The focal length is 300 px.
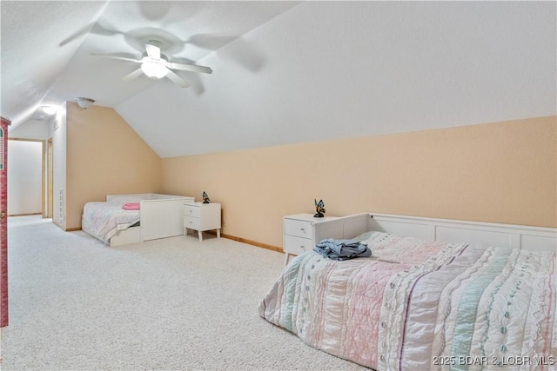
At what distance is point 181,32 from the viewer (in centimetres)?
280

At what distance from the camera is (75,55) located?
3361 mm

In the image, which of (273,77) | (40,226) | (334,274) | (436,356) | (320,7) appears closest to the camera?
(436,356)

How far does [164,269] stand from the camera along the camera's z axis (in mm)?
3520

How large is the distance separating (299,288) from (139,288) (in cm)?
175

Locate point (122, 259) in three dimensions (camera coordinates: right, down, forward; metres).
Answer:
(-2.07, 0.98, 3.94)

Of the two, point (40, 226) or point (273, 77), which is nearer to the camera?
point (273, 77)

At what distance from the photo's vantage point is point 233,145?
4.89 m

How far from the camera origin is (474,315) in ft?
4.70

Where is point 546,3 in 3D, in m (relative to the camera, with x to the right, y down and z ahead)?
(1.58, -1.07, 1.74)

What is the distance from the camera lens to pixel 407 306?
1.62 meters

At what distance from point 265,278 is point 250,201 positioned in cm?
175

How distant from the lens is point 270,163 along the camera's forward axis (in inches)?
174

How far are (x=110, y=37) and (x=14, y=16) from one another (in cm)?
140

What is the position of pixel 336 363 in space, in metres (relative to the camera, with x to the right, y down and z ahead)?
(0.35, 1.08, 1.79)

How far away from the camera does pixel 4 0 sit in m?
1.44

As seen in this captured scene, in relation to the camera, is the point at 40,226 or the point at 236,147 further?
the point at 40,226

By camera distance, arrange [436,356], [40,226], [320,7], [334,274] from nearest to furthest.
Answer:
[436,356], [334,274], [320,7], [40,226]

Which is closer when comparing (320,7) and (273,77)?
(320,7)

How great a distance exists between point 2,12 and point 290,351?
2513mm

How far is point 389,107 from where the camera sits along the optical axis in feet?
9.47

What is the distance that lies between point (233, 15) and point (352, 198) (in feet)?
7.43

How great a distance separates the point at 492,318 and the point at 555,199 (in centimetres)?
157
